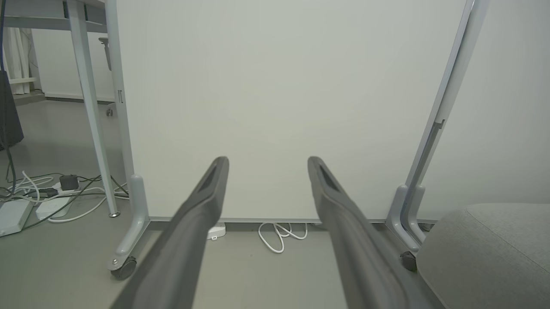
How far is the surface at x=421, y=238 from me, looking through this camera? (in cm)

77.3

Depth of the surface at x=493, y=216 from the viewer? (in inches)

18.1

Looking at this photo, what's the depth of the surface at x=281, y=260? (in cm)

70.6

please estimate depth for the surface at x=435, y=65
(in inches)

25.0

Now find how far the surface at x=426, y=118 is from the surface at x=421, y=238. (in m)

0.454

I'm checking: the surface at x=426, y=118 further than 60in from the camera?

Nope.

